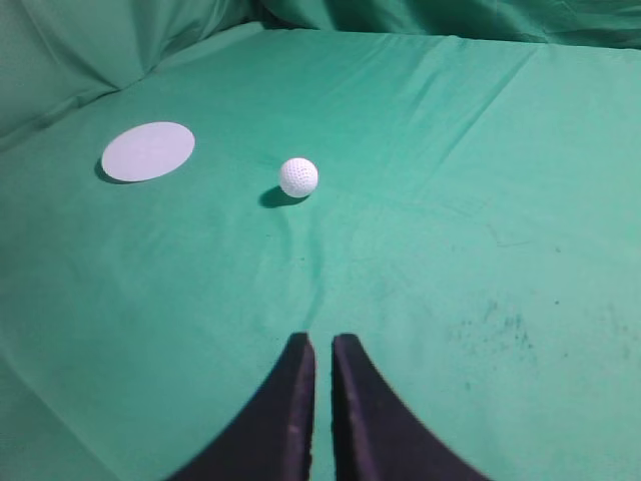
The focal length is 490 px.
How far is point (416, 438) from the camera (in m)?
0.07
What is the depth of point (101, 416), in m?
0.36
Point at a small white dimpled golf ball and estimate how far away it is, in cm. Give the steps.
Location: (298, 174)
Opposite edges: (298, 157), (298, 197)
Size in the image = 197 − 157 = 40 px
True size ≈ 4.0 cm
Distance from the camera = focal length × true size ÷ size in the image = 490 × 4.0 ÷ 40 = 49.0 cm
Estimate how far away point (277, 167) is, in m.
0.56
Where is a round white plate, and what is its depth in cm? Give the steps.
Location: (150, 150)
Opposite edges: (102, 163), (194, 139)
Size in the image = √((194 − 102)² + (163 − 139)²) = 95 px
True size ≈ 12.0 cm
Distance from the camera = focal length × true size ÷ size in the image = 490 × 12.0 ÷ 95 = 61.9 cm
